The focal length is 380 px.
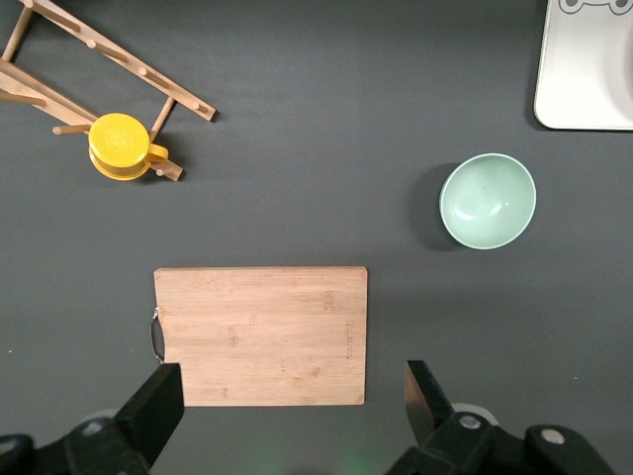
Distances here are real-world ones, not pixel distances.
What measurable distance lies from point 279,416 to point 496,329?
1.299 ft

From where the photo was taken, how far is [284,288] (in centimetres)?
59.8

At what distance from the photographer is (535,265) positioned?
1.999ft

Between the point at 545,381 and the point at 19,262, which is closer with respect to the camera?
the point at 19,262

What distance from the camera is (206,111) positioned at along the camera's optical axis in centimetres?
53.5

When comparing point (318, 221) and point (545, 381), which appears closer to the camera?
point (318, 221)

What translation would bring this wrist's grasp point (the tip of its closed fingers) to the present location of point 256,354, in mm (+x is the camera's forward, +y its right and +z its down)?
(459, -92, 122)

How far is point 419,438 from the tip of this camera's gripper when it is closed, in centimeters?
5.8

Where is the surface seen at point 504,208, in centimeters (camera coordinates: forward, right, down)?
(56.4, 27.4, -4.9)

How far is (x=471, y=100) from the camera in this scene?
555mm

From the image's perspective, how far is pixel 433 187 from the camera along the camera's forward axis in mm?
581

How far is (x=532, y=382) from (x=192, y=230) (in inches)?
24.51

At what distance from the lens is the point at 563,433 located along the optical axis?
96mm

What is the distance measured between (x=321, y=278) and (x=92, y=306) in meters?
0.374

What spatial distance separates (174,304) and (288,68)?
15.56 inches

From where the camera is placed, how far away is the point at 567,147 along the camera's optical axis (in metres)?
0.570

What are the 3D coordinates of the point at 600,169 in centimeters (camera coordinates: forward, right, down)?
(57.8, 42.8, -10.9)

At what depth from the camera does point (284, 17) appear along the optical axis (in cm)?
52.8

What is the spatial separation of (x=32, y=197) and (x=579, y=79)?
0.826 meters

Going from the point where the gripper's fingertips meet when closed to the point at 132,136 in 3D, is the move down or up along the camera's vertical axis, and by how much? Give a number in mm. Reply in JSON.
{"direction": "up", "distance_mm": 191}

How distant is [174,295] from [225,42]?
38.2 centimetres

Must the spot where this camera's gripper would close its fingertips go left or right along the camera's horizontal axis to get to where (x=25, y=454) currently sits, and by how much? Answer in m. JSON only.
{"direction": "left", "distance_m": 0.064}

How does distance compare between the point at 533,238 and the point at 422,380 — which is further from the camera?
the point at 533,238

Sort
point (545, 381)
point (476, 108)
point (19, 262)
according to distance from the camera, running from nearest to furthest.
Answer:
point (476, 108)
point (19, 262)
point (545, 381)

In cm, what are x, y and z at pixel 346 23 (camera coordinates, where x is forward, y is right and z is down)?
(53.1, 3.8, -30.4)

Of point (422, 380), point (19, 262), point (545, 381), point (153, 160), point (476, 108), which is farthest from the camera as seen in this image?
point (545, 381)

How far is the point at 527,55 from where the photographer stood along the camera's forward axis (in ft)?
1.780
